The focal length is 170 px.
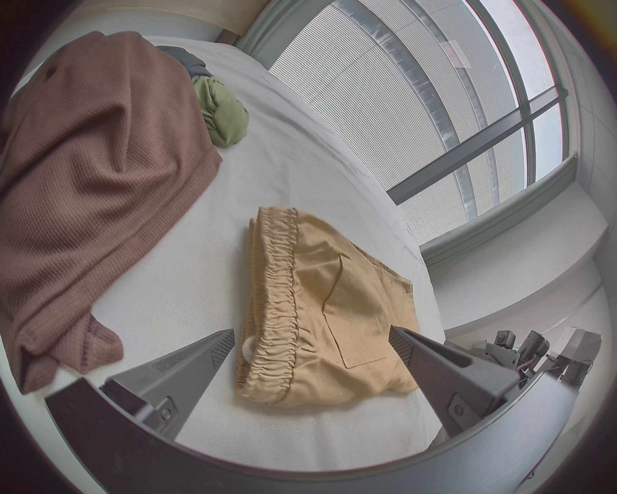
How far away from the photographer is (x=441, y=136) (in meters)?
0.919

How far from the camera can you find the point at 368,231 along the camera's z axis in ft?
1.351

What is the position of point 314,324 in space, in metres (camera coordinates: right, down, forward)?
(0.004, 0.063, 0.127)

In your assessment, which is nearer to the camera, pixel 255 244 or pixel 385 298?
pixel 255 244

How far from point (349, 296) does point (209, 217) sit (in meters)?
0.167

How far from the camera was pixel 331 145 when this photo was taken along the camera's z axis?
58.1cm

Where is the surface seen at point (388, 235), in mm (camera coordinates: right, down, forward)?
(281, -42, 552)

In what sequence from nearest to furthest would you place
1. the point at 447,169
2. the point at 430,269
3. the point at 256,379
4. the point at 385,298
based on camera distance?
the point at 256,379, the point at 385,298, the point at 447,169, the point at 430,269

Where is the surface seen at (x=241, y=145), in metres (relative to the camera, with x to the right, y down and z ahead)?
(-0.100, -0.152, 0.214)

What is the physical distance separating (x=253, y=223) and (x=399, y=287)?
0.390 metres

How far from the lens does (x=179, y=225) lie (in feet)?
0.387

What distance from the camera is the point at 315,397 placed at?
3.78 inches

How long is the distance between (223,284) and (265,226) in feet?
0.194

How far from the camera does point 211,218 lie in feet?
0.469

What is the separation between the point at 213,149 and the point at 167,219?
0.106 metres

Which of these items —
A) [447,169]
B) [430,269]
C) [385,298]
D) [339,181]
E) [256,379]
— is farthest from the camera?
[430,269]

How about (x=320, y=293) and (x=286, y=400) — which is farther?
(x=320, y=293)

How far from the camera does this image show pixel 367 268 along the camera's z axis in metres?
0.267

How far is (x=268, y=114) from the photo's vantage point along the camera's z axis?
31.8 centimetres

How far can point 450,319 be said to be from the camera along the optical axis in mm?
1381

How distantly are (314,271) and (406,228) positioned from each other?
121.8cm

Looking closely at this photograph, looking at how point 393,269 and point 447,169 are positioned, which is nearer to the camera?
point 393,269

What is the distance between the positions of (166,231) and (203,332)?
3.20 inches
